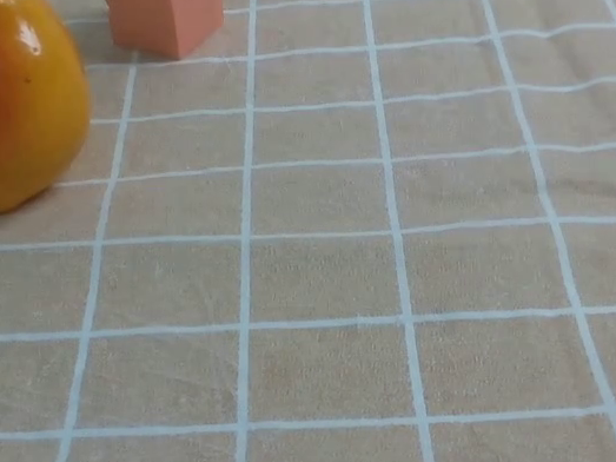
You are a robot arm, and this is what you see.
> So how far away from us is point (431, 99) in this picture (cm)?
40.0 cm
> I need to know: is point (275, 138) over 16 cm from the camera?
Yes
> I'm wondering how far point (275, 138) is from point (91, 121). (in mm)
72 mm
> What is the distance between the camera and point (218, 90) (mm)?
417 mm
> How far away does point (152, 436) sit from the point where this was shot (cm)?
28.0 cm
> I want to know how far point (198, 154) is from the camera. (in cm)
38.3 cm
